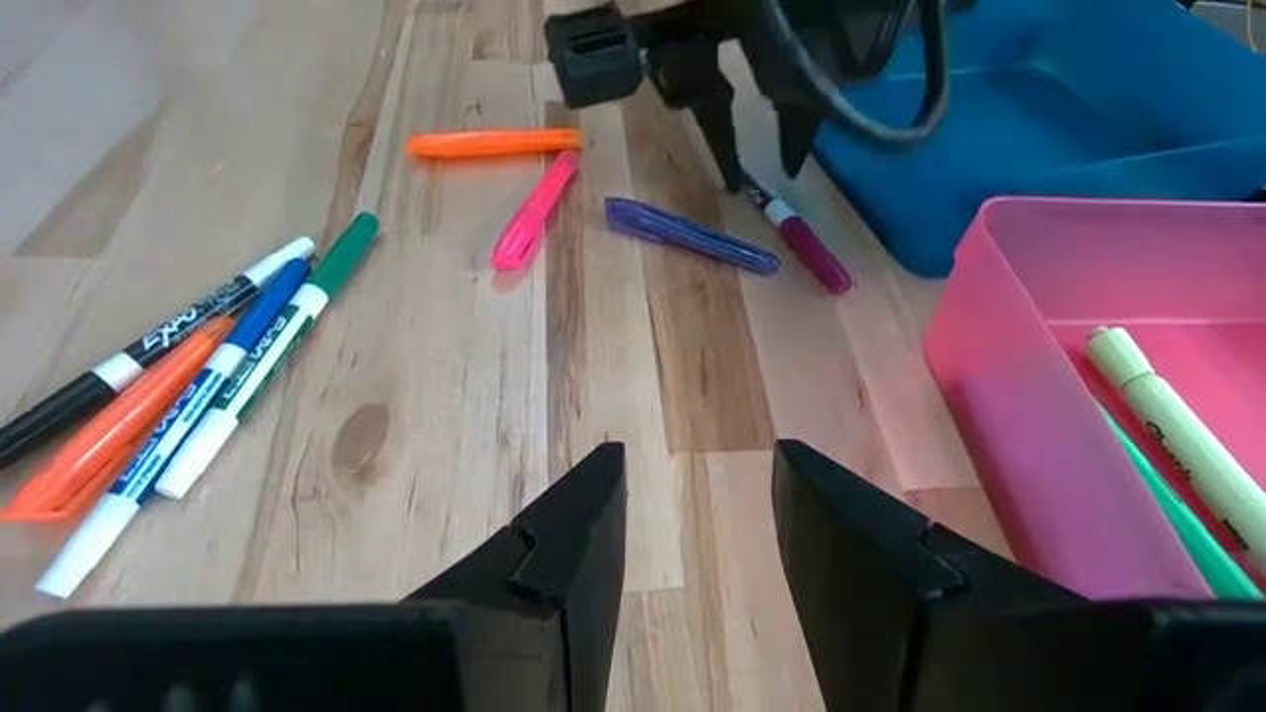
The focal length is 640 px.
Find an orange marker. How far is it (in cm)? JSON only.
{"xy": [64, 487], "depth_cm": 19.6}
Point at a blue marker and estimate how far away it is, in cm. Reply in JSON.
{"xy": [93, 536], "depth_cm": 18.8}
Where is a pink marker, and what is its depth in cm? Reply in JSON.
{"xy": [517, 248], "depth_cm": 28.2}
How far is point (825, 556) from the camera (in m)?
0.08
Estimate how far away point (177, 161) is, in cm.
30.1
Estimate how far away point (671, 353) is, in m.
0.27
